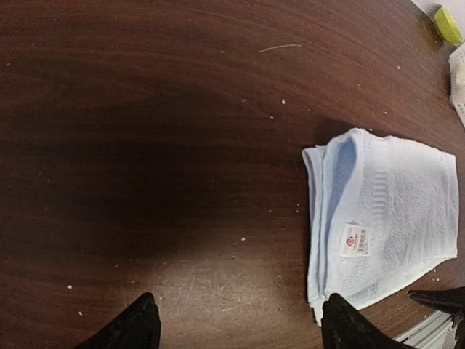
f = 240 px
Compute the offset of the small white label from the fingertips (where they meet when closed) in the camera frame, x forward, y right, z up, in centimetres.
Answer:
11.7, 11.0, 0.2
